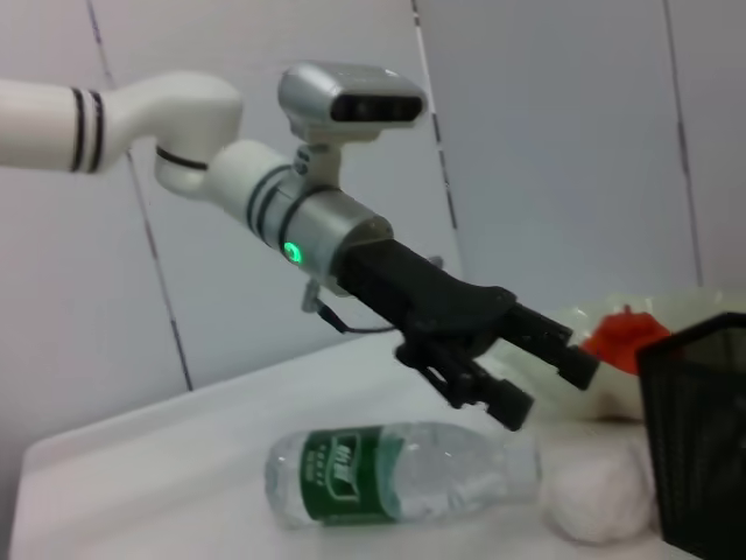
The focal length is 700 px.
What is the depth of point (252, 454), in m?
0.630
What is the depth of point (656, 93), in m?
0.643
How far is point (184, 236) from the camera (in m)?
0.885
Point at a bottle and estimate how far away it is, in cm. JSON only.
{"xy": [396, 473], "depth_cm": 43.4}
